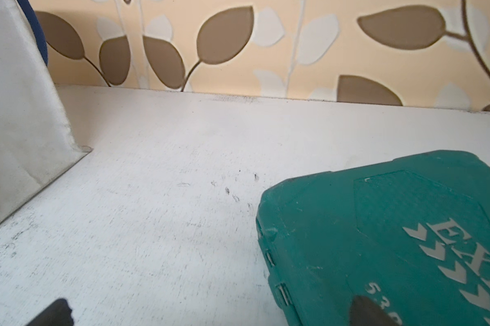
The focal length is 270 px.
Input: Give me the side offset to the green case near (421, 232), measured from the fingertips. (Unit: inches) No need to be exact.
Output: right 5 inches
Input: Work out how far the green case is from the camera's viewpoint. (Unit: inches) No need to be exact.
Output: 7 inches
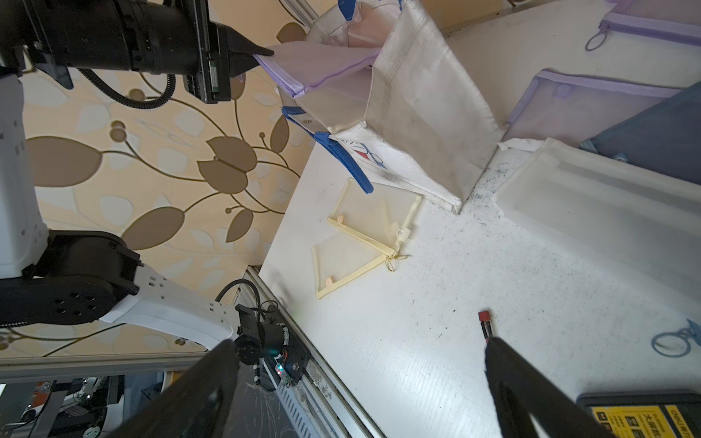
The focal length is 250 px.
Input: Give me the side offset to the bag near (422, 133), measured from the fingertips. (Unit: inches) No need to be exact.
Output: right 3 inches
Input: Work out how far the yellow label near (631, 422) is from the camera's viewpoint. (Unit: inches) No need to be exact.
Output: 8 inches
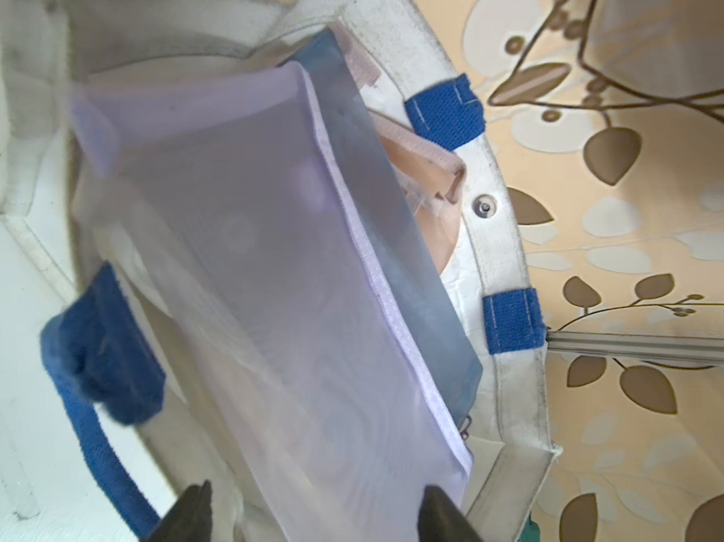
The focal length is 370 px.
Input: Give me the side offset to the canvas bag near (43, 15), measured from the fingertips. (Unit: inches) No need to be exact.
Output: left 2 inches
Input: Work out how far the canvas bag near (43, 15) is from the camera's viewpoint. (Unit: inches) No need to be exact.
Output: 3 inches
